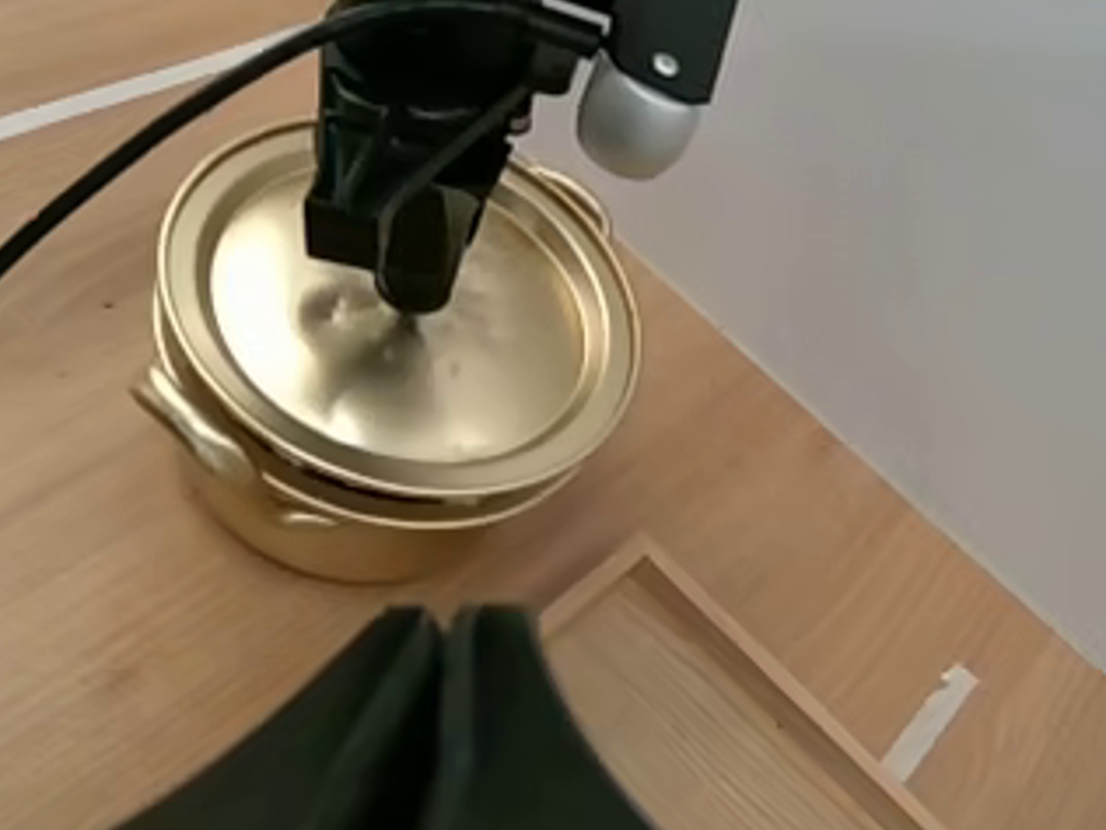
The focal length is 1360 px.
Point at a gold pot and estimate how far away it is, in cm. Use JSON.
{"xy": [362, 436], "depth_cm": 43.8}
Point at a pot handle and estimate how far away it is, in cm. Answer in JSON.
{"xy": [159, 397], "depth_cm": 40.7}
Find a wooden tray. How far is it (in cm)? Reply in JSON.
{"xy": [726, 751], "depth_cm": 49.0}
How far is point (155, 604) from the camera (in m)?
0.459
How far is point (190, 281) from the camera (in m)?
0.438
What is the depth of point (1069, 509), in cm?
57.9
